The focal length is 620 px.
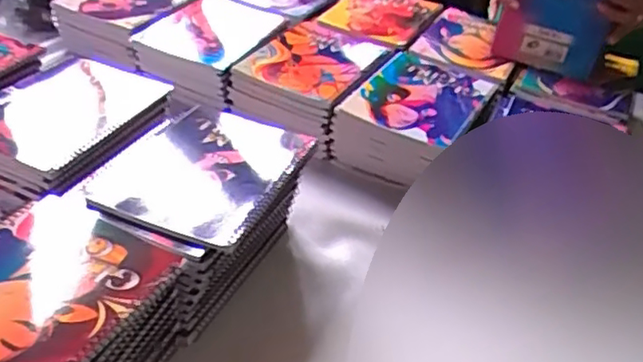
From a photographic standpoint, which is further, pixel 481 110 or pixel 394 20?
pixel 394 20

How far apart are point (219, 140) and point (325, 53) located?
30.4cm

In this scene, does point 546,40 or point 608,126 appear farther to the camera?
point 546,40

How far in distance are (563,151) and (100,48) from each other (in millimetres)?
641

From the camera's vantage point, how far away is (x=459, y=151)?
727 mm

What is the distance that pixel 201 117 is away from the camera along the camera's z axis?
0.671m

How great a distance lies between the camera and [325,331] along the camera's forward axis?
591mm

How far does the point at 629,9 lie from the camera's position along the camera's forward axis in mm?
801

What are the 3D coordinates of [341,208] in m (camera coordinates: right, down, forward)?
(0.024, 0.033, 0.734)

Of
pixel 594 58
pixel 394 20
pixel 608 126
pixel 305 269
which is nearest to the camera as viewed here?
pixel 305 269

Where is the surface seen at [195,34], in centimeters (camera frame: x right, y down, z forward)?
(-17.6, -20.5, 86.4)

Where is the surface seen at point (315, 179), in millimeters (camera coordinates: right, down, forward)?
(-8, -2, 788)

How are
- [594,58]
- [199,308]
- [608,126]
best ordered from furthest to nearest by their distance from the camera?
[594,58] → [608,126] → [199,308]

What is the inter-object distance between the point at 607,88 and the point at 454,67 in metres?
0.212

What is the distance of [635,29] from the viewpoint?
0.840 meters

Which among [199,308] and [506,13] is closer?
[199,308]

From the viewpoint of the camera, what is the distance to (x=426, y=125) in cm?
74.5

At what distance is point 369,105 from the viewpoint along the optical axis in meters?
0.770

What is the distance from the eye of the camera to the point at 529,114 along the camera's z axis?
787 mm

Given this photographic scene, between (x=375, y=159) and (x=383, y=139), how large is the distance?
1.42 inches

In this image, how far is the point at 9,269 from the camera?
0.472 metres

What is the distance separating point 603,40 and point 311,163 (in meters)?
0.427

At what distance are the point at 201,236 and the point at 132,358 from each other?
12.2 centimetres
